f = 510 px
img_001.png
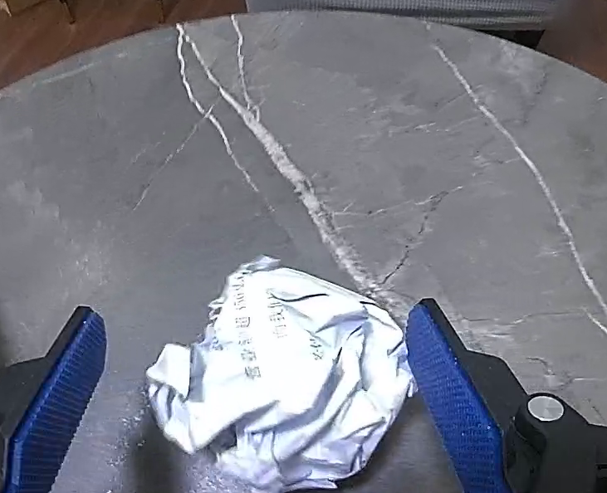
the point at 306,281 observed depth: 127 mm.
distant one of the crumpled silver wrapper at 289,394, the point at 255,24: The point at 255,24.
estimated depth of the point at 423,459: 131 mm.
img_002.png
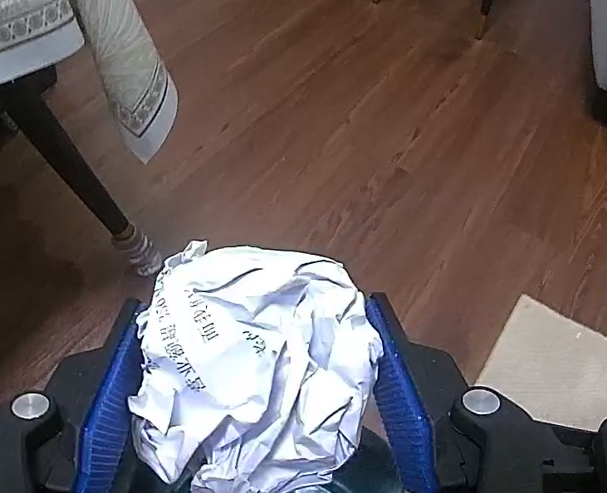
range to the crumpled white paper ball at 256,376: 96 mm.
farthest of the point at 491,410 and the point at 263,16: The point at 263,16.
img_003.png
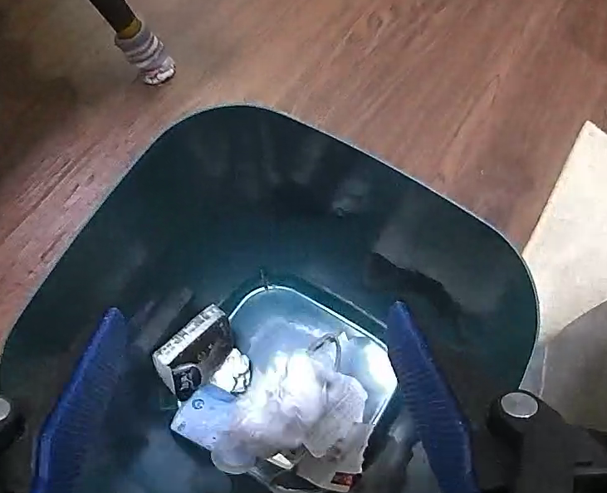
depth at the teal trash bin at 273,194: 350 mm.
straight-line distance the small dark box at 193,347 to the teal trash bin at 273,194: 148 mm.
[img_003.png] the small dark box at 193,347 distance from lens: 405 mm.
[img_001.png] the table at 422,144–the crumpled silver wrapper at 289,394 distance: 123 mm.
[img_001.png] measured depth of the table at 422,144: 194 mm.
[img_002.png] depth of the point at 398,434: 95 mm.
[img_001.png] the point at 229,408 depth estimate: 107 mm.
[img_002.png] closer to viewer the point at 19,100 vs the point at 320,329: The point at 320,329.
